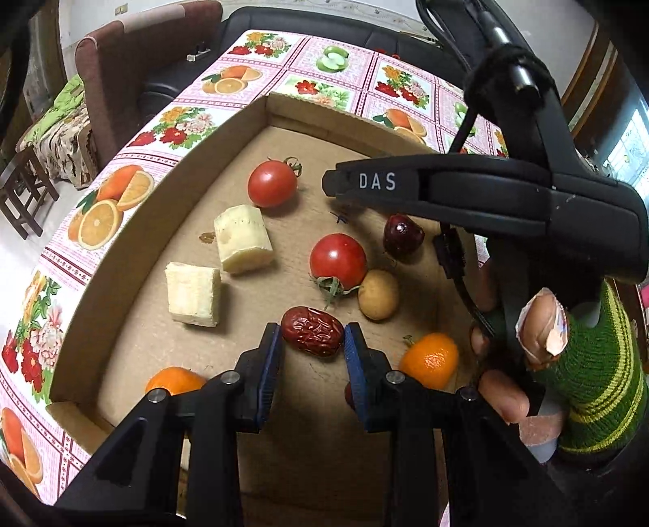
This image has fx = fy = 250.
### Give me the depth of the box. Tell me briefly.
About 11.9 centimetres.

### How long is the date at its longest point? Tell me briefly.
close to 3.1 centimetres

### I'm wondering whether the date is less wide than 1 centimetre. Write 1 for yes and 0 for no.
0

### The date — depth? Tell me briefly.
Roughly 11.5 centimetres.

